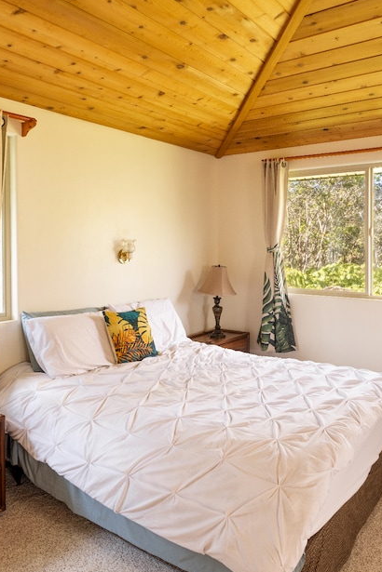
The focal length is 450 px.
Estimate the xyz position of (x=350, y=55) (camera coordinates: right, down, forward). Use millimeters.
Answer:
(1106, -1600, 2971)

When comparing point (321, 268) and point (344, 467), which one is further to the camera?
point (321, 268)

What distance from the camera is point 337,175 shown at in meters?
4.06

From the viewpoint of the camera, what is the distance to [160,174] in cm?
414

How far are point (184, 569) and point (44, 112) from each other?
2882 mm

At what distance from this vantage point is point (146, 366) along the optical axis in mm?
3000

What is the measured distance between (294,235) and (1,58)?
2873 mm

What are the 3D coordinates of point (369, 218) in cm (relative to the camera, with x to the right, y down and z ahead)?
(161, -61, 389)

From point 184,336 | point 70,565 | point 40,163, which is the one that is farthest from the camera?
point 184,336

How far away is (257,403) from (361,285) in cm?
220

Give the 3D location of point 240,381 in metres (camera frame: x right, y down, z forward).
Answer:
(0.30, 0.57, 2.66)

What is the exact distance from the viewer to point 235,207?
469 cm

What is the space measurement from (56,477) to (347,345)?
273 centimetres

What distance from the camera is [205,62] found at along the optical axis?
3090 millimetres

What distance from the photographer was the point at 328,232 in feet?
13.7

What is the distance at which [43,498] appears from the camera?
2600 millimetres

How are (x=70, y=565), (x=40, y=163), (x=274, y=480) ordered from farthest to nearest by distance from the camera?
(x=40, y=163) → (x=70, y=565) → (x=274, y=480)

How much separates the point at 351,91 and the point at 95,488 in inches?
124

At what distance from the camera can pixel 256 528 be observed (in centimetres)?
151

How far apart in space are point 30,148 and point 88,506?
2259 mm

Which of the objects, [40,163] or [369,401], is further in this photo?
[40,163]

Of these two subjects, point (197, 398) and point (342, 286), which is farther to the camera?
point (342, 286)

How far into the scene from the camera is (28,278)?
10.3 ft
